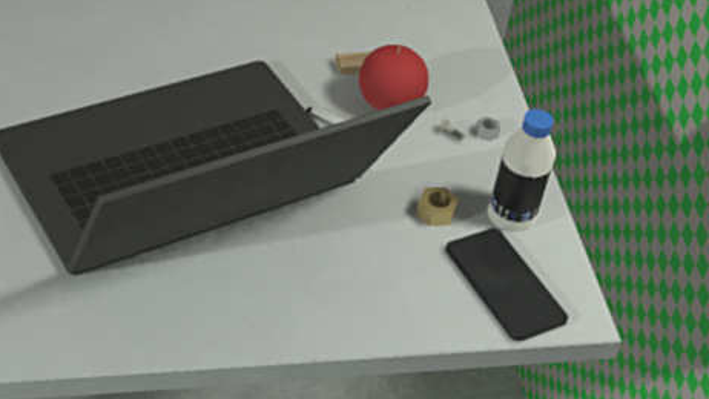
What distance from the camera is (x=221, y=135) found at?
4.297ft

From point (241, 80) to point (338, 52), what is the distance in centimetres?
14.2

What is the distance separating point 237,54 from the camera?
4.716 feet

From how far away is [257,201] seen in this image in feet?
3.920

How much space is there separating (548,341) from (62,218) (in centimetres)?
49.7

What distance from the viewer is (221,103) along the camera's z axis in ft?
4.430

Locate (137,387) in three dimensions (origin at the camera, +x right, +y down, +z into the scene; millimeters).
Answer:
(-199, 173, 1101)

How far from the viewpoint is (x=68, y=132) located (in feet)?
4.226

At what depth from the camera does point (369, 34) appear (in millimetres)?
1496

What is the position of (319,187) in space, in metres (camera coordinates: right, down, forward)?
(-0.036, -0.012, 1.257)

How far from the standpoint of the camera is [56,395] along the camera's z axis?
1.089 metres

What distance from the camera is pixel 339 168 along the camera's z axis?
47.62 inches

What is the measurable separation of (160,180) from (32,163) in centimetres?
30.3

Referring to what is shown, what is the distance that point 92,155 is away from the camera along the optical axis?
1.266 m

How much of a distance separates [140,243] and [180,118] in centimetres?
21.6

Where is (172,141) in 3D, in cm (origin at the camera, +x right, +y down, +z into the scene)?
(-19.5, -6.2, 129.4)
